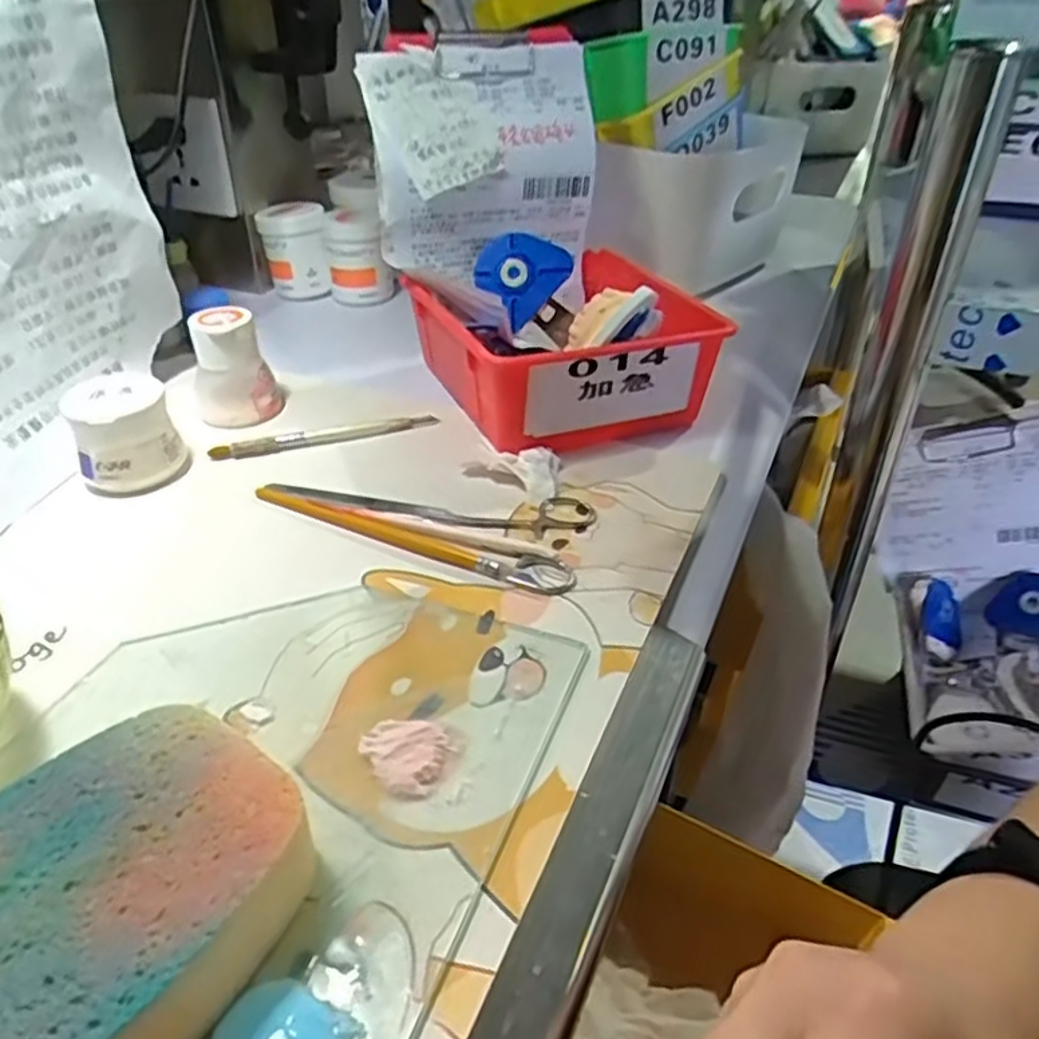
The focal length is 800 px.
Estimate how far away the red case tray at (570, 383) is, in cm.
50.8
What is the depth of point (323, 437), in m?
0.473
